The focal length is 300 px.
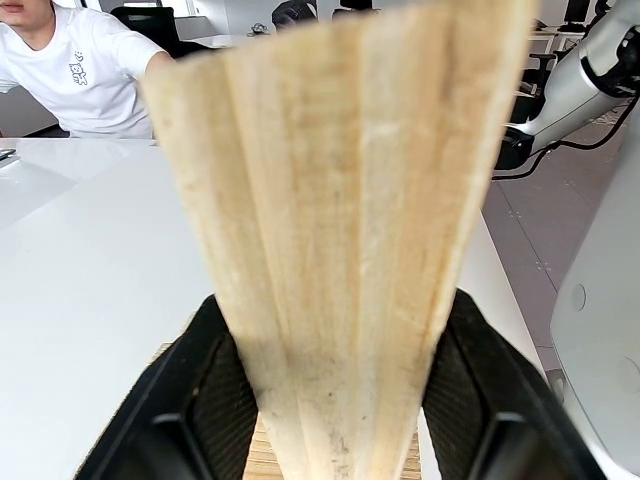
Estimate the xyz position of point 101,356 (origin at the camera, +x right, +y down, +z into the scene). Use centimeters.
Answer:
(-23.3, 9.8, 30.9)

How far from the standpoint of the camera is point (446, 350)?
0.206 ft

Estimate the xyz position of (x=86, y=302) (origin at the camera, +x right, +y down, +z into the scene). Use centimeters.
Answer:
(-29.6, 5.1, 36.8)

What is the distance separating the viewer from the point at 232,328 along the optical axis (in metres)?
0.064

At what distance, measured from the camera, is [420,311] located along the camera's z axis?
5.9cm

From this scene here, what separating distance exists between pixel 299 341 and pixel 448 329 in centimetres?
3.1

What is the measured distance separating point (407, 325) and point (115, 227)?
0.574m

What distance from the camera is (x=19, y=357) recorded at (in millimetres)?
309

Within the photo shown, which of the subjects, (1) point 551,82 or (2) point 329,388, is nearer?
(2) point 329,388

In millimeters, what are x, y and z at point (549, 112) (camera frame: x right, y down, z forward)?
(261, -177, 362)

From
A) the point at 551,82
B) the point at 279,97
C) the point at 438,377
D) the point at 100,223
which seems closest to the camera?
the point at 279,97

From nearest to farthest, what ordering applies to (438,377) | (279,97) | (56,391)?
(279,97) < (438,377) < (56,391)

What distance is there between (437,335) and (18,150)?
1.190 metres

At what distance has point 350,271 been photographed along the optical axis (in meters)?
0.055

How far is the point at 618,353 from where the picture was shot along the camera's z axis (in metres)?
0.201

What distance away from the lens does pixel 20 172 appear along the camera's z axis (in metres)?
0.693

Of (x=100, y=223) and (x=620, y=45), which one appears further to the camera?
(x=100, y=223)

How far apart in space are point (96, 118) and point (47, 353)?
1.063 meters

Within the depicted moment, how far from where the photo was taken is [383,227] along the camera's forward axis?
0.169 feet

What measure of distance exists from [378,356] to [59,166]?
943mm

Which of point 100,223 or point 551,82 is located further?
point 100,223

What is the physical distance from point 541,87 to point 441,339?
454mm

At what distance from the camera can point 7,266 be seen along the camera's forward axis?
0.424 meters
